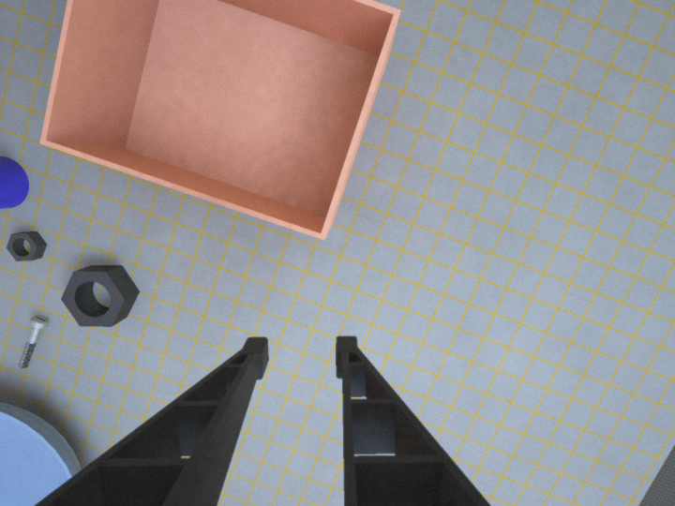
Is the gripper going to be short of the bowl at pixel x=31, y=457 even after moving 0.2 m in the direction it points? No
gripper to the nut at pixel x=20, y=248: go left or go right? Left, that's it.
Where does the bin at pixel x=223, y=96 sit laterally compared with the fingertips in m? 0.060 m left or so.
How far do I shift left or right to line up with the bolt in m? For the bolt: 0.206 m left.
